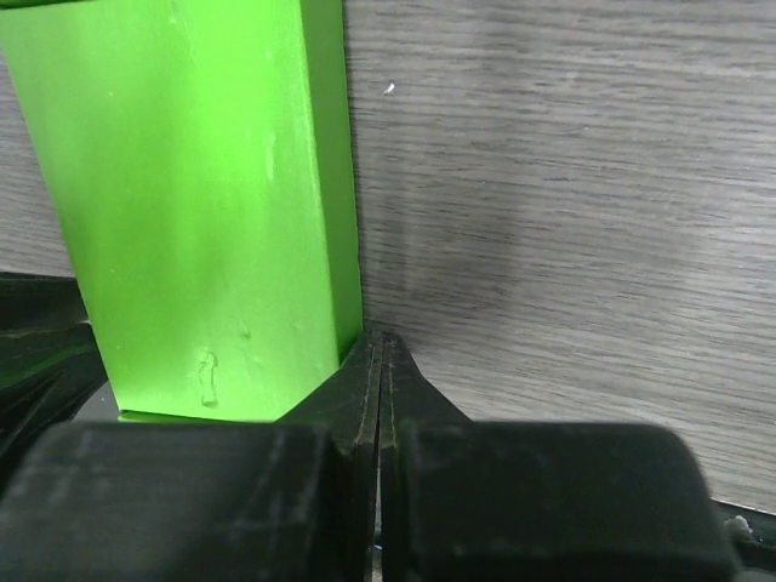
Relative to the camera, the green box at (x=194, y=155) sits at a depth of 4.5 inches.
